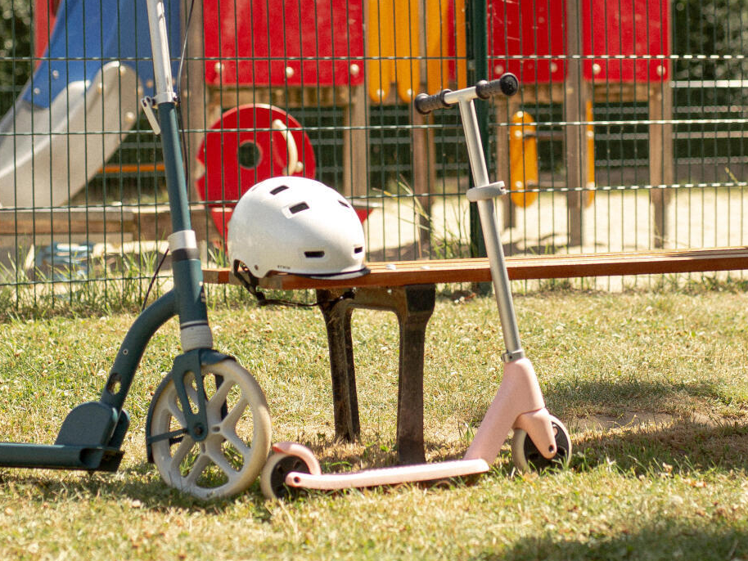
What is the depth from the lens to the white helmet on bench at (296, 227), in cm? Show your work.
Opposite edges: (228, 227), (363, 227)
Actual span across the view ≈ 37.8 cm
Span in pixels = 363 - 228 = 135 px
Focal length ≈ 1520 px
Depth = focal length * actual span / span in pixels = 1520 * 37.8 / 135 = 425.6 cm
